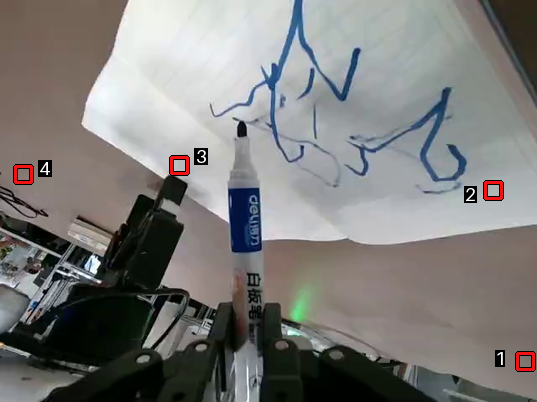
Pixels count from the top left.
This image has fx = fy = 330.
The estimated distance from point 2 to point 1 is 14in.
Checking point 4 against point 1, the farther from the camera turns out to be point 4.
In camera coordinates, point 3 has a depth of 11in.
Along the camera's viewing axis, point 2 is 6in out.
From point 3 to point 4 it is 19in.
